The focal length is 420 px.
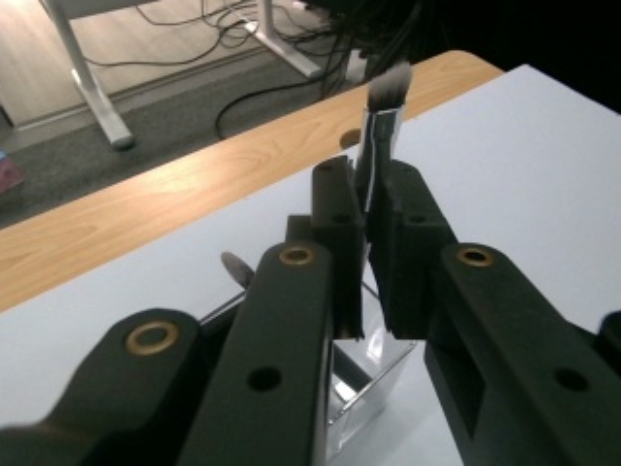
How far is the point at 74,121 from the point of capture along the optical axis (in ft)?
4.797

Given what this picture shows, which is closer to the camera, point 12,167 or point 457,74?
point 457,74

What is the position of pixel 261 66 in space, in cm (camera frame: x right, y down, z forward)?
(-19.8, -67.2, 171.8)

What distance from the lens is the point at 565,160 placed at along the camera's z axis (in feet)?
1.274

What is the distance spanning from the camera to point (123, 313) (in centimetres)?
28.7

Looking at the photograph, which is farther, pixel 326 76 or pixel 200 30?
pixel 200 30

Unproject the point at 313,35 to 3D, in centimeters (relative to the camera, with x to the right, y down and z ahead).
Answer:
(1.5, -87.1, 185.8)

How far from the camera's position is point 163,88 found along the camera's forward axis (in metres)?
1.603

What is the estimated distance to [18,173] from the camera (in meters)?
1.251

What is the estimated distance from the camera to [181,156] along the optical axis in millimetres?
1365

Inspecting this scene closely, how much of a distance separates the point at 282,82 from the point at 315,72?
13.5cm

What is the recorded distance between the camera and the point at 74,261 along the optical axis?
0.338 metres

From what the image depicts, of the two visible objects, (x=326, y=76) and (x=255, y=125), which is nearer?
(x=255, y=125)

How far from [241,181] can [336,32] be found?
1.701 meters

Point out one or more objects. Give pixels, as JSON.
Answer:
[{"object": "clear plastic organizer box", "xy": [371, 356]}, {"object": "makeup brush", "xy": [379, 115]}]

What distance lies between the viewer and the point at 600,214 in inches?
13.54

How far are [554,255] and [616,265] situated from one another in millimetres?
48

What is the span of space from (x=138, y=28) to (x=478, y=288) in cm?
216.8
